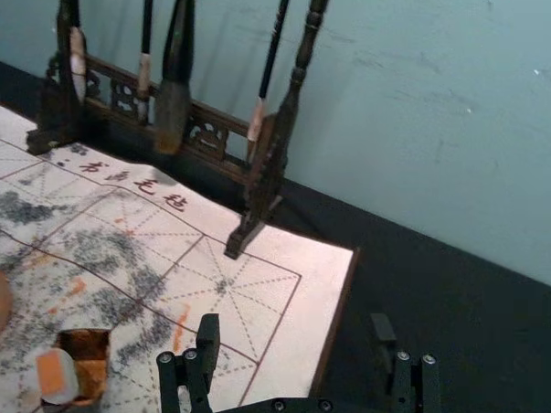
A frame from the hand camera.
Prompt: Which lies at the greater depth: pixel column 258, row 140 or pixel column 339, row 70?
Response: Pixel column 339, row 70

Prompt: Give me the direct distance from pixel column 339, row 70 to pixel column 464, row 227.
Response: Roughly 23.4 cm

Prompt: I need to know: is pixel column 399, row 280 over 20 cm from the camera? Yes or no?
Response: Yes

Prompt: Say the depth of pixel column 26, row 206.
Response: Roughly 32.1 cm

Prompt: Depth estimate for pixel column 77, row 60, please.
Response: Roughly 35.5 cm

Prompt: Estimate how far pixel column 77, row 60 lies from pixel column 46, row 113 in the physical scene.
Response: Roughly 6.9 cm

